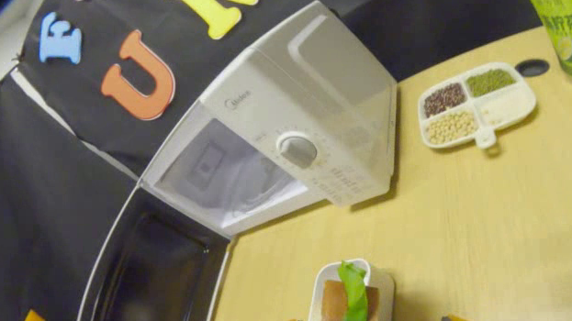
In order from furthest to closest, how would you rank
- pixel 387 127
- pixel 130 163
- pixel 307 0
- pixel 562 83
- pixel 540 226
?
1. pixel 130 163
2. pixel 307 0
3. pixel 387 127
4. pixel 562 83
5. pixel 540 226

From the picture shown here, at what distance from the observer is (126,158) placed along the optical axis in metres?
1.162

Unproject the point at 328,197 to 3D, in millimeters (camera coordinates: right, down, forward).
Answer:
(54, 54, 370)

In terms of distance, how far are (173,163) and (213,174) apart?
0.379 feet

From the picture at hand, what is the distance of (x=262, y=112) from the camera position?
286mm

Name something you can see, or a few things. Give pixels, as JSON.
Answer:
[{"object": "small white rectangular dish", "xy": [386, 303]}, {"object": "green drink bottle", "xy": [563, 18]}]

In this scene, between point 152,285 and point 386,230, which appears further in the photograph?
point 152,285

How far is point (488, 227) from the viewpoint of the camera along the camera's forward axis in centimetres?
20.7

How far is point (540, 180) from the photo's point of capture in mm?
193

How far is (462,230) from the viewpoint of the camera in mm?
228

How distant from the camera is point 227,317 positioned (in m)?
0.455

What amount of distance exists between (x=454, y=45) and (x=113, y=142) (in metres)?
1.266

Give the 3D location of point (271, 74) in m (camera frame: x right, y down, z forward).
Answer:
(-0.017, -0.092, 0.269)

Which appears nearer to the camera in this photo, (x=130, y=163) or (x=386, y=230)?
(x=386, y=230)

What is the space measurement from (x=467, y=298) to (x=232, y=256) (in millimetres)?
490

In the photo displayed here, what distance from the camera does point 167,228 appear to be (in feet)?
1.806

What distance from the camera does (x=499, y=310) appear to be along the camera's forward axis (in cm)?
14.9

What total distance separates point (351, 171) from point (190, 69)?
0.681 m
